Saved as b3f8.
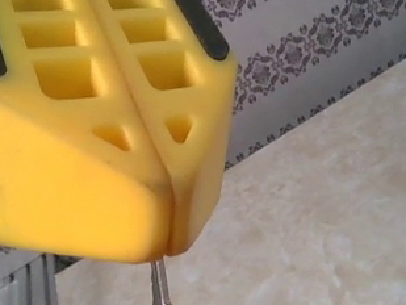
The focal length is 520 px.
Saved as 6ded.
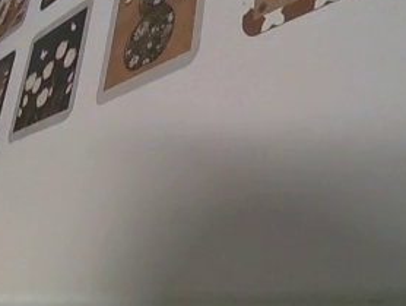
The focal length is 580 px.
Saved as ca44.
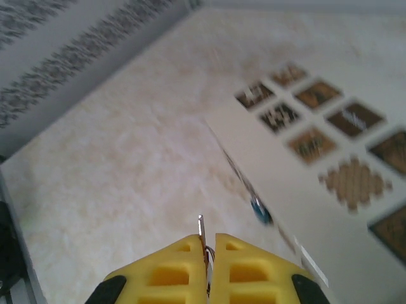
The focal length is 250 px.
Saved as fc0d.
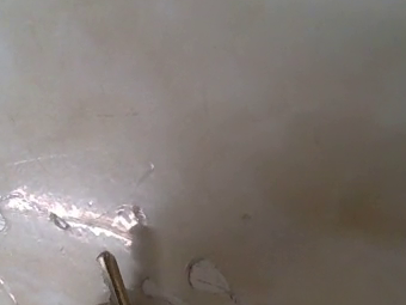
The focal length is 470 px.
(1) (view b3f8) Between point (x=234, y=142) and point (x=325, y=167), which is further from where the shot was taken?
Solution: Point (x=234, y=142).
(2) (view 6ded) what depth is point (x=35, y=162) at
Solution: 15.7 cm.
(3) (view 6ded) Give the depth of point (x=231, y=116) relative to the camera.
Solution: 10.1 cm.
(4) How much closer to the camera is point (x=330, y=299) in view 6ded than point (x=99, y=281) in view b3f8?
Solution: 60.4 cm.
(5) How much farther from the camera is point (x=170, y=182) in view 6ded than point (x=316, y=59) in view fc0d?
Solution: 3.4 cm.
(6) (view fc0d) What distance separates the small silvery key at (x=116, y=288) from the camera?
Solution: 9.0 cm.
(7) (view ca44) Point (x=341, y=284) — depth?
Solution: 16.1 cm.
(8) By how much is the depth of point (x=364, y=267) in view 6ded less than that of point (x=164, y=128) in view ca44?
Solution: 38.6 cm.
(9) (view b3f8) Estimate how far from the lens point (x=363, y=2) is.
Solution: 83.5 cm.
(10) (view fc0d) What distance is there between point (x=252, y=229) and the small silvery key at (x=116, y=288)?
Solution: 3.0 cm.
